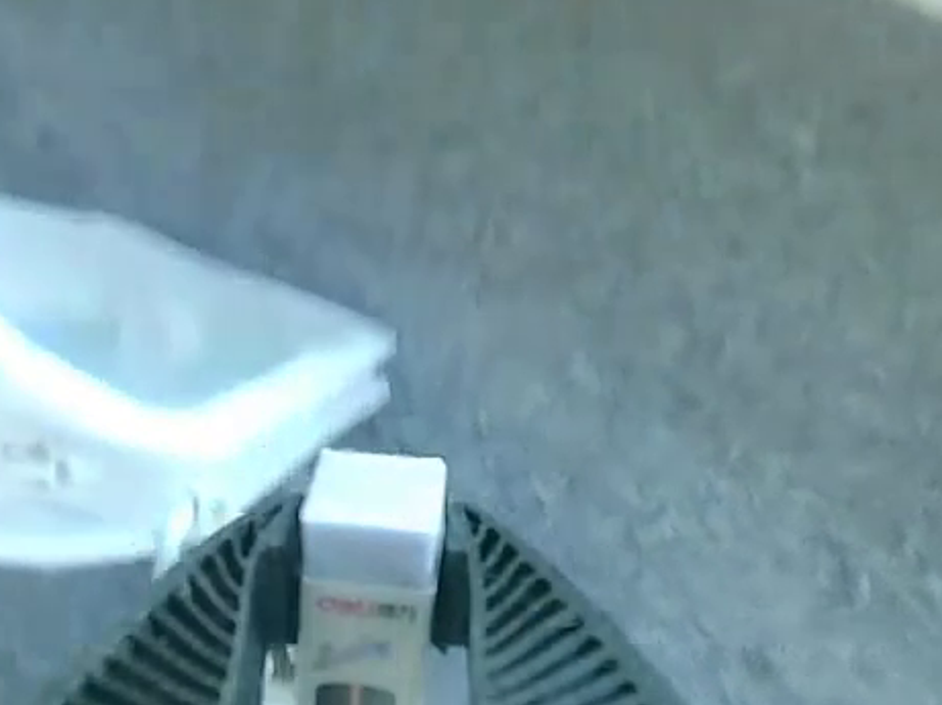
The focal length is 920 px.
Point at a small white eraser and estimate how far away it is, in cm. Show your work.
Position in the image: (366, 622)
Edges: (298, 644), (426, 651)
Span in the image = √((426 − 298)² + (651 − 644)²) = 128 px
Physical span ≈ 1.7 cm
Distance from the camera = focal length × physical span ÷ span in the image = 920 × 1.7 ÷ 128 = 12.2 cm
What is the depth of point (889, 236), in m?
0.359
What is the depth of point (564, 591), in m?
0.109
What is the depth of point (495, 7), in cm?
41.4
